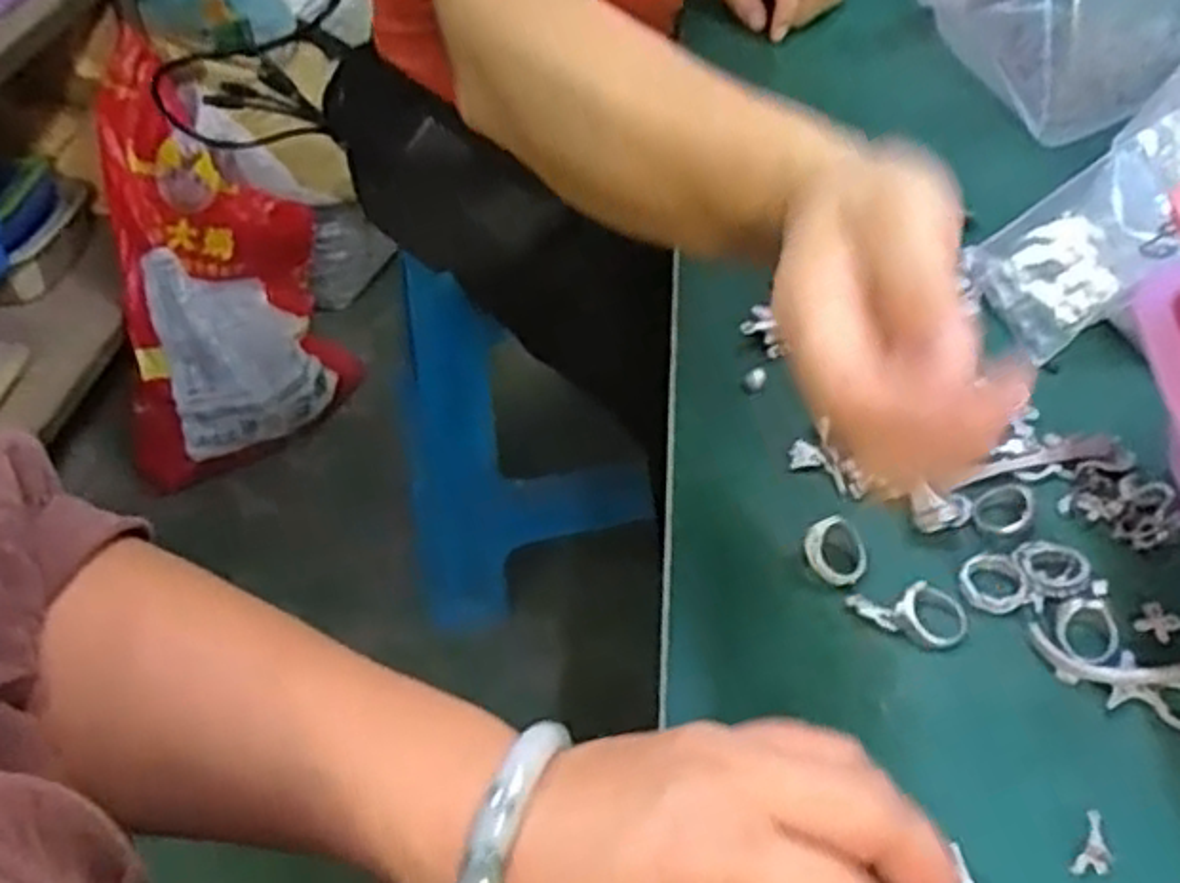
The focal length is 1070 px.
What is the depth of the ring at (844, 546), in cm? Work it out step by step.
Edges: (835, 514), (835, 588)
True size ~ 2.9 cm
Apparent size = 588 - 514 = 74 px
Distance from the camera = focal length * true size / apparent size = 1070 * 2.9 / 74 = 41.9 cm
